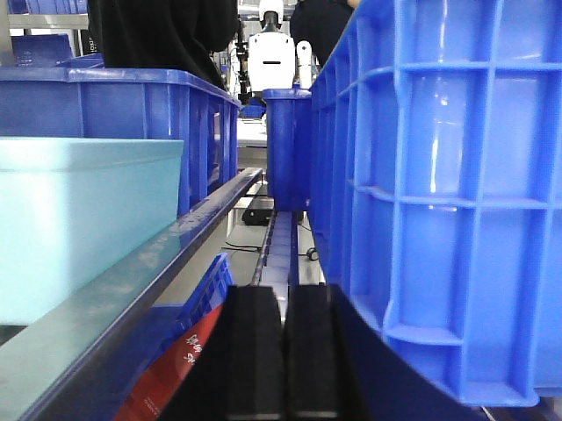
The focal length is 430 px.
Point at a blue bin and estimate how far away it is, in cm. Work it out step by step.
Location: (290, 124)
Edges: (287, 89), (287, 210)
Size in pixels = 210 − 89 = 121 px
True size ≈ 18.1 cm
Distance = focal length × true size / size in pixels = 430 × 18.1 / 121 = 64.3 cm
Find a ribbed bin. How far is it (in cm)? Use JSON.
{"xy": [71, 101], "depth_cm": 44.7}
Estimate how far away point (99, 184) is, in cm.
26.4
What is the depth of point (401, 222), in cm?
18.6
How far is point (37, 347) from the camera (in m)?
0.193
